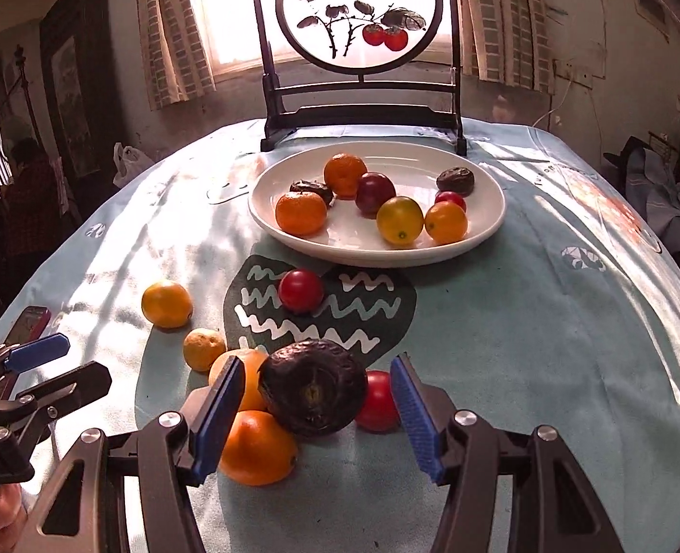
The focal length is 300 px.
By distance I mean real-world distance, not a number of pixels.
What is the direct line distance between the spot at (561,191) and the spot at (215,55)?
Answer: 1.326 metres.
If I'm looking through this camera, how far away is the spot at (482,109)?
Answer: 0.915 metres.
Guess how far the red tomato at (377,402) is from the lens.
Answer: 0.130 metres.
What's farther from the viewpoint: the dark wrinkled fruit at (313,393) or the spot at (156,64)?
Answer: The spot at (156,64).
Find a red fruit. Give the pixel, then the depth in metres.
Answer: (300,290), 0.196 metres
